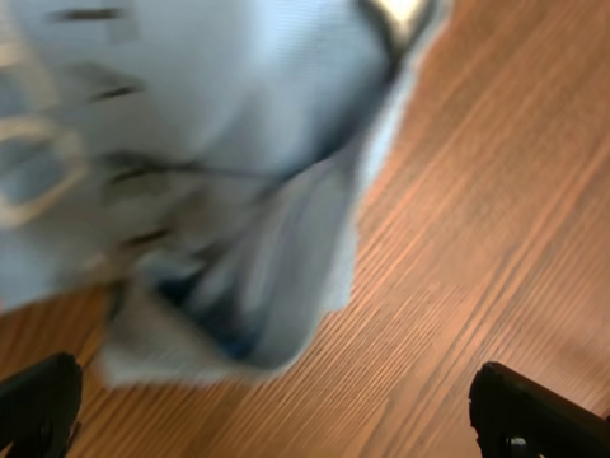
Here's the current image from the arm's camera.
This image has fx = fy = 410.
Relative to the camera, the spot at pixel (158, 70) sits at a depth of 145mm.
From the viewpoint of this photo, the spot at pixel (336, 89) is 170mm away.
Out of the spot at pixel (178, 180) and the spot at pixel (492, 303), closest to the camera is the spot at pixel (178, 180).
